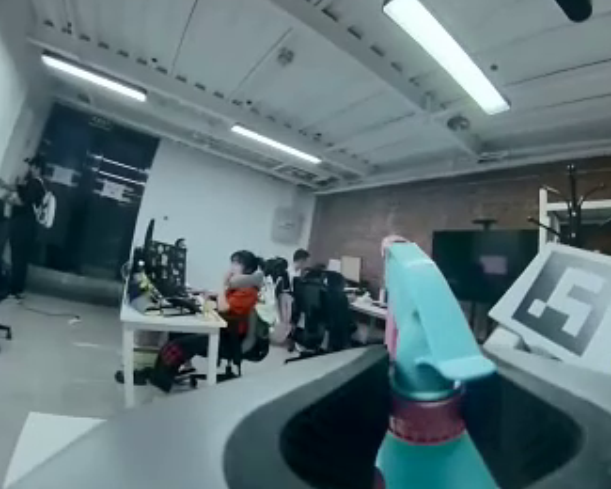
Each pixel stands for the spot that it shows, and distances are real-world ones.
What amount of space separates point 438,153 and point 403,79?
5.542 ft

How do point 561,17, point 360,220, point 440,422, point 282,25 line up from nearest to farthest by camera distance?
point 440,422 < point 561,17 < point 282,25 < point 360,220

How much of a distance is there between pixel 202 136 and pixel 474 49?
4460 millimetres

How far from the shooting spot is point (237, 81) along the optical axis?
10.572ft

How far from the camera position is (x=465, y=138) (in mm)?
2831

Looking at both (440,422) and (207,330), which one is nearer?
(440,422)

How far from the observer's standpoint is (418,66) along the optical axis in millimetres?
2110

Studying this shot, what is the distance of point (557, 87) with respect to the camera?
61.46 inches

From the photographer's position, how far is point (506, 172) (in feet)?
9.053

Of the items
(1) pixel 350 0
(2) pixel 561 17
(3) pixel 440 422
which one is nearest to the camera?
(3) pixel 440 422

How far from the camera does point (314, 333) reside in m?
3.083

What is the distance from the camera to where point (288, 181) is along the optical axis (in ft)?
19.040

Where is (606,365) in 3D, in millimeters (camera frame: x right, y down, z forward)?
(133, 67, 80)

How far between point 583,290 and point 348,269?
4367 mm

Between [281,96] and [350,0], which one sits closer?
[350,0]

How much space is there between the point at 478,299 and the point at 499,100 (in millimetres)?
2032

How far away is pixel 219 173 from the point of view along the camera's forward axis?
17.517 ft

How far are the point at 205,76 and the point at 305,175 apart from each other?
8.749ft

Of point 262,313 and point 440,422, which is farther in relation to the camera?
point 262,313

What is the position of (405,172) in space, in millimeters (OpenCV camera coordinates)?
(1493, -1129, 4125)

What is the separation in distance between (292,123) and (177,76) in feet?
5.370

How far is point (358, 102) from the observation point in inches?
118.51

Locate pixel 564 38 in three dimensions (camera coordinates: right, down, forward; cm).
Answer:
(171.8, -151.2, 111.7)
